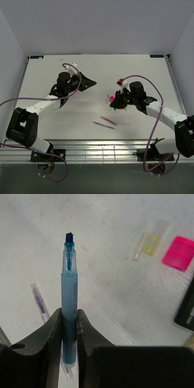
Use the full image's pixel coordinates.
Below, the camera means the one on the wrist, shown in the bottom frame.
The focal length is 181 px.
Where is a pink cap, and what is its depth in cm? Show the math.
Location: (180, 253)
Edges: (172, 267), (188, 239)
Size in the image = sqrt((188 - 172)^2 + (267 - 239)^2) = 32 px
Actual size ≈ 3.2 cm
Distance = focal length * actual size / size in the image = 181 * 3.2 / 32 = 18.1 cm
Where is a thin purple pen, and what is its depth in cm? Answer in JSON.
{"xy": [39, 301], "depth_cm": 29.0}
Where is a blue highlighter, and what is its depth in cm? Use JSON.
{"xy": [68, 284], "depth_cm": 11.8}
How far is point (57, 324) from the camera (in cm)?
11.1
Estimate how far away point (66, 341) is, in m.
0.133
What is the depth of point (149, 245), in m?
0.213
